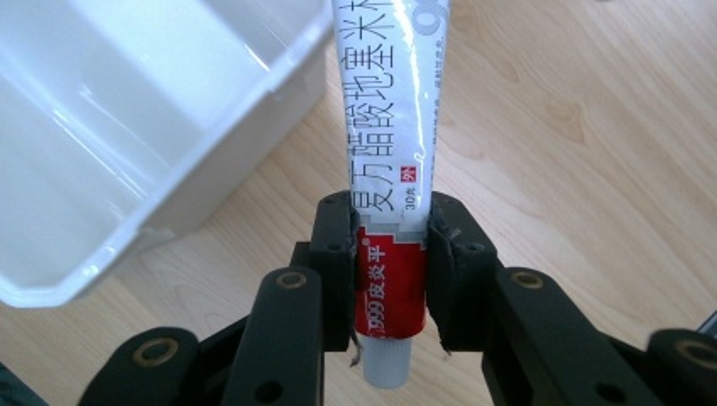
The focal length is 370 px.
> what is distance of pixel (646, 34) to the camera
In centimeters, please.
27.2 centimeters.
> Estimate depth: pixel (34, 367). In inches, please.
10.3 inches.
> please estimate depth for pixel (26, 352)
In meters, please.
0.260 meters.
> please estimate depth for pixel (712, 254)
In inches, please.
11.0 inches.
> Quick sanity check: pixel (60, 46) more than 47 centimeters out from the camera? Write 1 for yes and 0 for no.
0
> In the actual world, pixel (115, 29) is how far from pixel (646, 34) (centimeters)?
38.5 centimeters.
